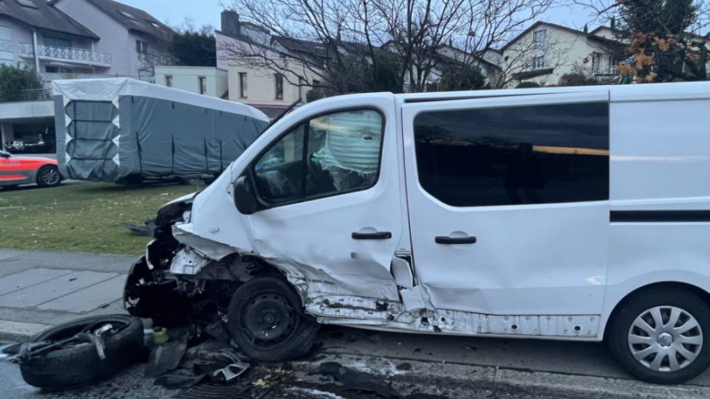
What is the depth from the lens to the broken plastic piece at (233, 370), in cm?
392.8
